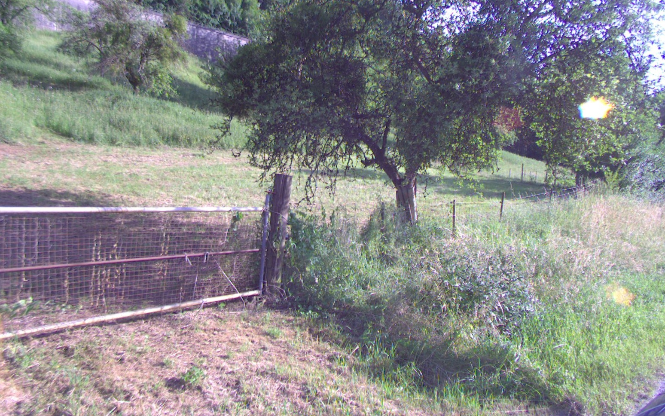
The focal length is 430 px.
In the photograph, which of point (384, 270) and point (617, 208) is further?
point (617, 208)

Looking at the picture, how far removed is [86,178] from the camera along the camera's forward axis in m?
13.4

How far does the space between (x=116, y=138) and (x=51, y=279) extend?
19.5 metres

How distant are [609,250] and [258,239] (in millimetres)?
8228

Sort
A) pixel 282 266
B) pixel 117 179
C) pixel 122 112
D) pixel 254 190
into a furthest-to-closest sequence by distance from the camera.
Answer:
pixel 122 112 > pixel 254 190 > pixel 117 179 > pixel 282 266

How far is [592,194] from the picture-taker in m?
18.7

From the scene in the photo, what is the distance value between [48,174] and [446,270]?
12.6m

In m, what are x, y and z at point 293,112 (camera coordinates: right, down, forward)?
(-0.77, -1.80, 8.35)

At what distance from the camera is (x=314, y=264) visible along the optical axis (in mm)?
5915

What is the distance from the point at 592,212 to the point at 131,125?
896 inches

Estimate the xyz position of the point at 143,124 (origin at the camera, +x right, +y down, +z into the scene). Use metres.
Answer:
(-11.21, -4.76, 24.58)

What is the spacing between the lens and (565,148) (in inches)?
347

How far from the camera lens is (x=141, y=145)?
23.2 meters

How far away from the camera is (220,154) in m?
24.4

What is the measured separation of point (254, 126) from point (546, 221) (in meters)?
8.87

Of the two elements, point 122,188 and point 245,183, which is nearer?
point 122,188

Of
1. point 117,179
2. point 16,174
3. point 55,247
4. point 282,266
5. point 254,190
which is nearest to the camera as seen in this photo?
point 282,266

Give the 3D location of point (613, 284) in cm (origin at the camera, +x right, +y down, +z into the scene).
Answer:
(454, 119, 723)

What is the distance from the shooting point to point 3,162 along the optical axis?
13.5 m

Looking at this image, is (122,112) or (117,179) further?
(122,112)

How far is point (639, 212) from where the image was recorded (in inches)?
630

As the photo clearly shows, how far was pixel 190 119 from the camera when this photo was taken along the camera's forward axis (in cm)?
2882

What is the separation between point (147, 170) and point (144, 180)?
2.52m
